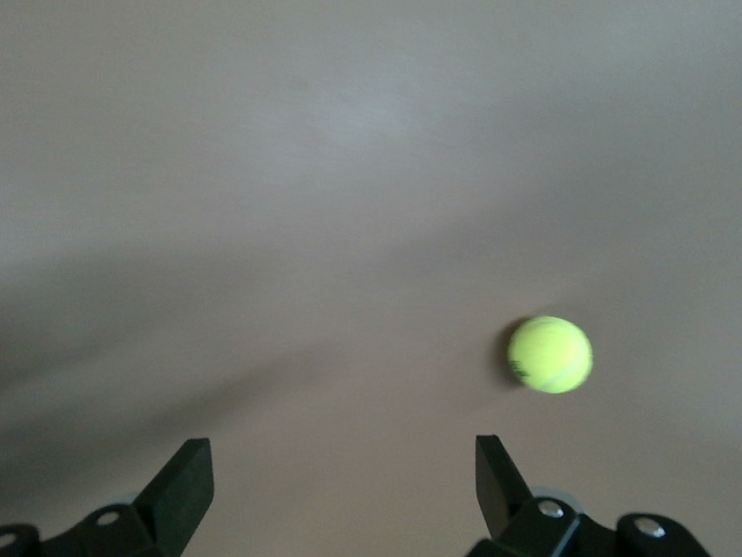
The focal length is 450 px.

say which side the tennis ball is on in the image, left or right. Right
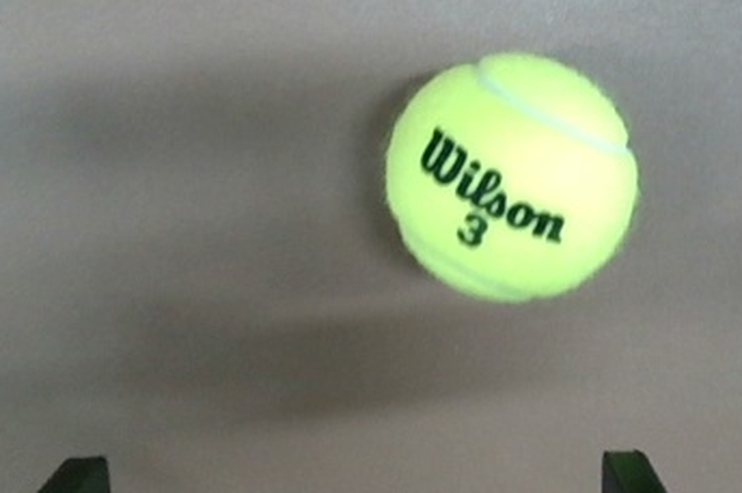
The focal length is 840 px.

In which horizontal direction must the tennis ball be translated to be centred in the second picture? Left
